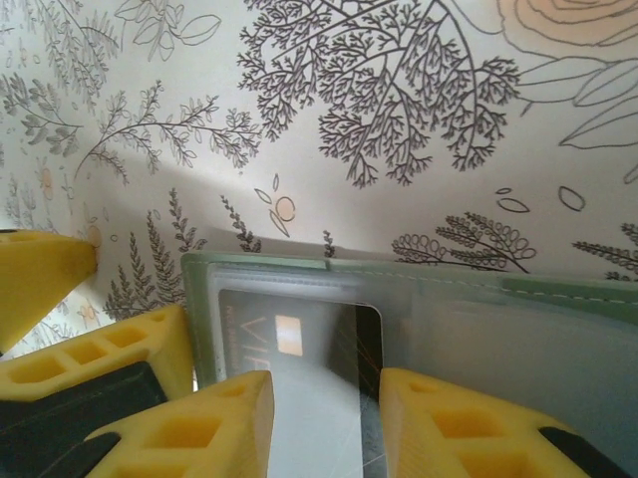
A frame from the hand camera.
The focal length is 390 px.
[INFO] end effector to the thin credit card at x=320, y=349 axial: 0.019m
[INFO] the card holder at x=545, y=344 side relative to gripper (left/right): Right
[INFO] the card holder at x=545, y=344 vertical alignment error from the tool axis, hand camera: 0.018m up
